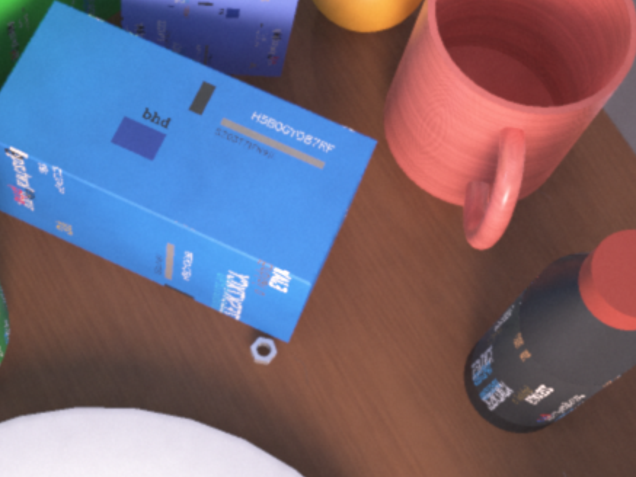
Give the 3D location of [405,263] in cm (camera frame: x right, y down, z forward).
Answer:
(3.8, 1.1, 56.3)

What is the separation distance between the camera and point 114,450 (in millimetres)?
501

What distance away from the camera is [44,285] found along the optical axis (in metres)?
0.538

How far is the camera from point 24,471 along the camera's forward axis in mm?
495

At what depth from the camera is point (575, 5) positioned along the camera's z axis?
1.781ft

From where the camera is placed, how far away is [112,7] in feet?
1.901

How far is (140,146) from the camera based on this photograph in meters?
0.480

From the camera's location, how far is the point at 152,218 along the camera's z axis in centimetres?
47.7

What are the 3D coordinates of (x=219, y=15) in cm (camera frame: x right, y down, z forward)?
(-4.1, -9.4, 53.3)

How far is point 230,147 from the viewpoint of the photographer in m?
0.485

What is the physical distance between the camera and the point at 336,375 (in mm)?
541

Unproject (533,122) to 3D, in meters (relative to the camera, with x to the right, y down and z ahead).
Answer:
(0.082, -0.044, 0.495)
